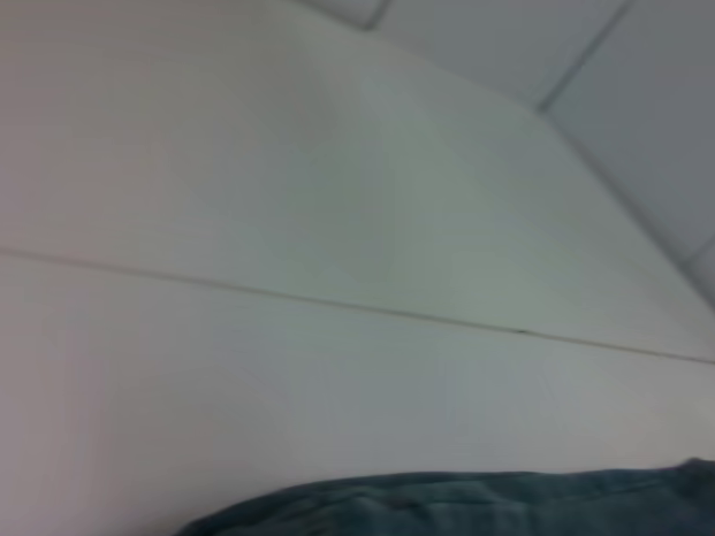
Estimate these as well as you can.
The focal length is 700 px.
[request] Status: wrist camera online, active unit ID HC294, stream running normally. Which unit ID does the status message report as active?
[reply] HC294
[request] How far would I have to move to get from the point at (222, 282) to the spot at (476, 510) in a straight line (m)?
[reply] about 0.195 metres
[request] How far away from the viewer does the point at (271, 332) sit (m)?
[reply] about 0.412 metres
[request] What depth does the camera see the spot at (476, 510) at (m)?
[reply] about 0.383 metres
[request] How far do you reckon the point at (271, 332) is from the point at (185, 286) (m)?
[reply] about 0.056 metres
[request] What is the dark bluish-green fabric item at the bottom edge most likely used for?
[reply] Probably for wearing, as clothing
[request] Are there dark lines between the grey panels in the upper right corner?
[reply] Yes, dark lines separate the grey panels there.
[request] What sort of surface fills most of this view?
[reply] It is a smooth, pale, plain surface crossed by a thin seam line.
